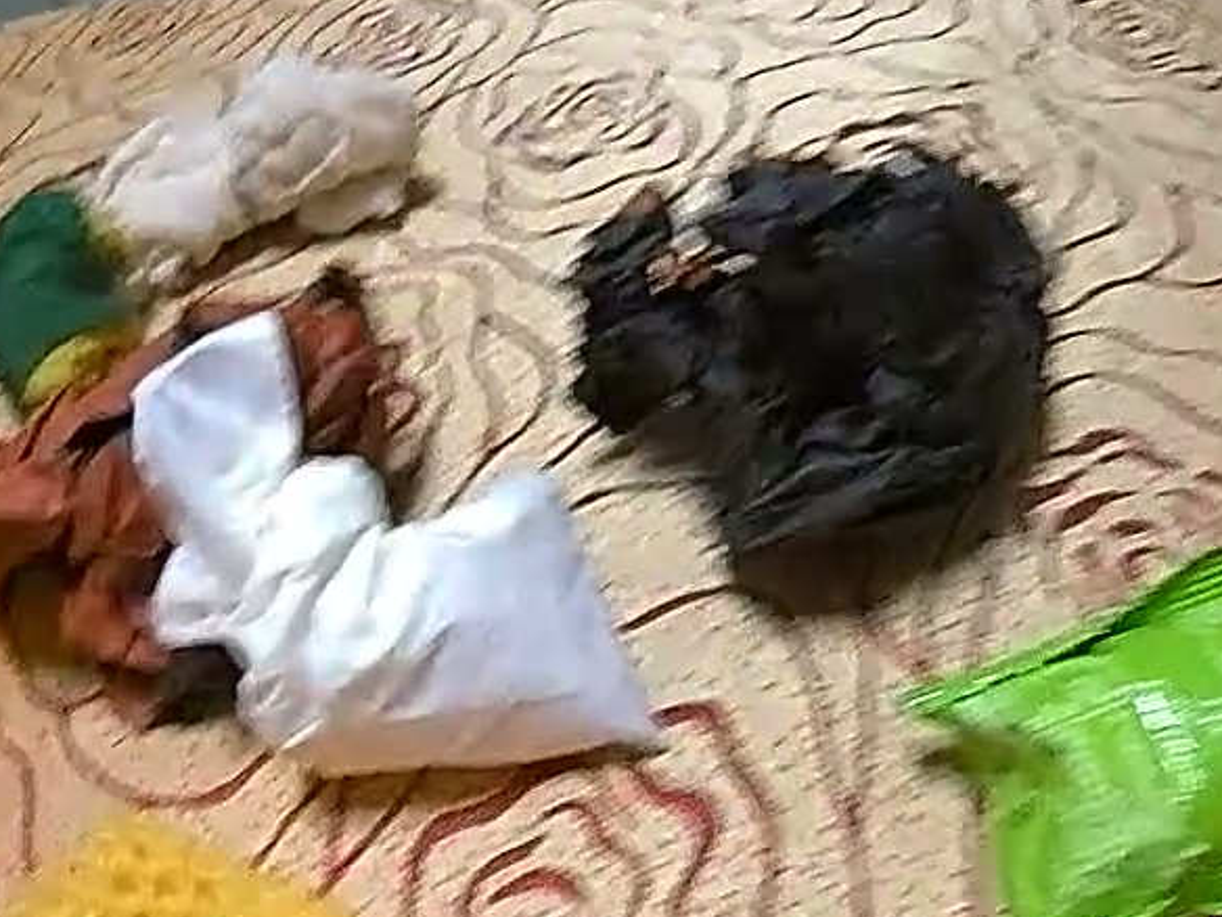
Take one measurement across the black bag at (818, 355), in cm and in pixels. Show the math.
Actual span ≈ 5.7 cm
Endpoints: (763, 161), (866, 524)
Span in pixels = √((866 - 763)² + (524 - 161)²) = 377 px
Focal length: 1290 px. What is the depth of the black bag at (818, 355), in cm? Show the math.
Depth = focal length × actual span / span in pixels = 1290 × 5.7 / 377 = 19.5 cm
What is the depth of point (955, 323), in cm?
18.9
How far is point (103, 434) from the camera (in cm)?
19.8
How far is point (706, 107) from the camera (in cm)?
34.9
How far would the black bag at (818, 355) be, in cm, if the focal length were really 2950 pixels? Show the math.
Depth = focal length × actual span / span in pixels = 2950 × 5.7 / 377 = 44.6 cm
